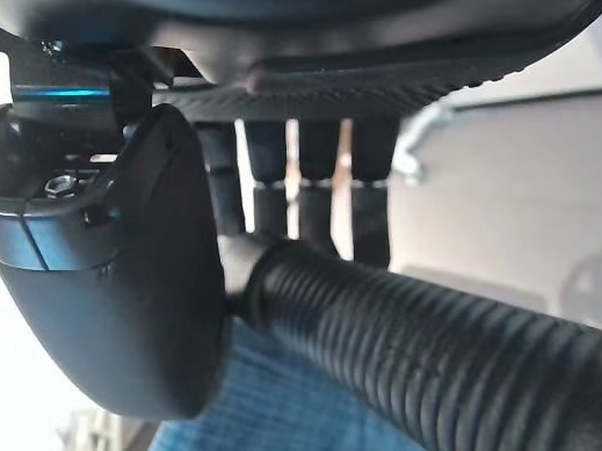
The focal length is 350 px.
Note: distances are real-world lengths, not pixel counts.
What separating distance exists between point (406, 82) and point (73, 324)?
0.076 metres

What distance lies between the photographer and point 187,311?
74 millimetres

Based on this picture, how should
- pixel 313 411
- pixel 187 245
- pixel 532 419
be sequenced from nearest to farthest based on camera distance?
pixel 532 419 → pixel 187 245 → pixel 313 411

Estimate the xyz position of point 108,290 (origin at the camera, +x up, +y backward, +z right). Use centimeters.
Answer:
(-1.1, -5.8, -3.3)

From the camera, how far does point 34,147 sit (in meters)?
0.055

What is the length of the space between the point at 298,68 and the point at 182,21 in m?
0.020

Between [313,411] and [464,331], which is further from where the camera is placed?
[313,411]

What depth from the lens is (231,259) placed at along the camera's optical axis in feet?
0.317

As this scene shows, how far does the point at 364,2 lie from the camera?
5.2 cm

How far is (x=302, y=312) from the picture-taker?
80mm

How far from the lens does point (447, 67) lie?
64mm

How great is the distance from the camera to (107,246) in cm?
5.4

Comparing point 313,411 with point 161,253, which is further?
point 313,411

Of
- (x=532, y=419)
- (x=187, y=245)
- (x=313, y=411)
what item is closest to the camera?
(x=532, y=419)

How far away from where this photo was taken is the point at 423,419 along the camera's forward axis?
0.197 feet

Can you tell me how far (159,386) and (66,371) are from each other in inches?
0.81

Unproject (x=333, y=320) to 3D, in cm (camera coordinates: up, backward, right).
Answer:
(-2.0, -7.4, 0.7)

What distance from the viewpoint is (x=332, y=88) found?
2.69 inches

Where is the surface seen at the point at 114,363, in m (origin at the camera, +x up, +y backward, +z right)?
(-0.029, -0.069, -0.039)

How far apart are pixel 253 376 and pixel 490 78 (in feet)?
0.309

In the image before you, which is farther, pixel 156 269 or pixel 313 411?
pixel 313 411

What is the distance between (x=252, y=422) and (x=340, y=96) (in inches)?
3.83
